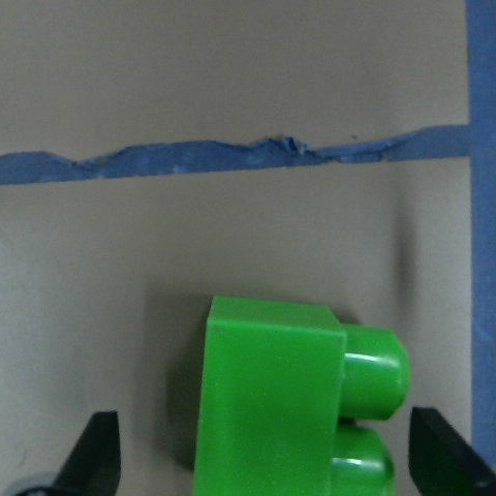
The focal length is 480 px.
Input: how far is the hand from the green block at the finger tips
Use cm. Roughly is fine.
Output: About 4 centimeters straight-line.
